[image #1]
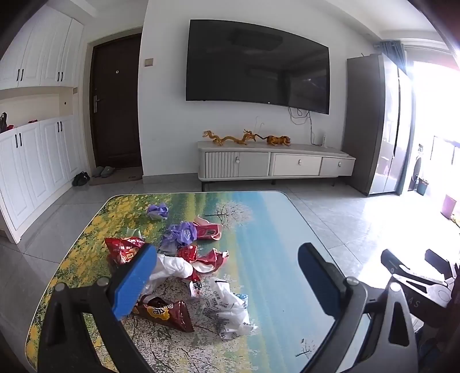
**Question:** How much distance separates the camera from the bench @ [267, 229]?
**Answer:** 38.9 centimeters

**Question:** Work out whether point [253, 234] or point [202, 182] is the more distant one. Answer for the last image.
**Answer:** point [202, 182]

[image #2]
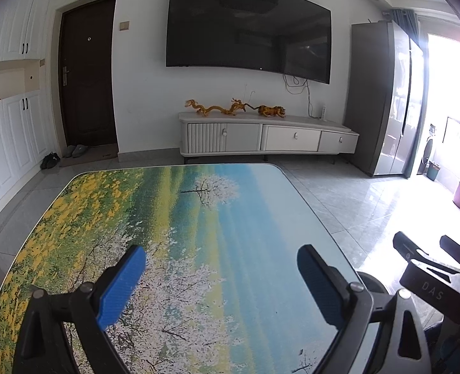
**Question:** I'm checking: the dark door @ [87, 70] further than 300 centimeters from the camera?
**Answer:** no

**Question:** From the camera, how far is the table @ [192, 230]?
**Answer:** 30.1 centimeters

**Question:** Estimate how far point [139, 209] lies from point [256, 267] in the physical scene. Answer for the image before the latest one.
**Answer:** 34.6 centimeters

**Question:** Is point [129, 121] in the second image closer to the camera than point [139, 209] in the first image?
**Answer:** no

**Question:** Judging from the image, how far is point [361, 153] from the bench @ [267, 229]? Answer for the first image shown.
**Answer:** 203.5 centimeters

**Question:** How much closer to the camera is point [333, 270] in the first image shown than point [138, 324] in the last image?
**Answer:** 8.8 centimeters

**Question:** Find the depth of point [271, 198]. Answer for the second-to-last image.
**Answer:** 52.5 centimeters

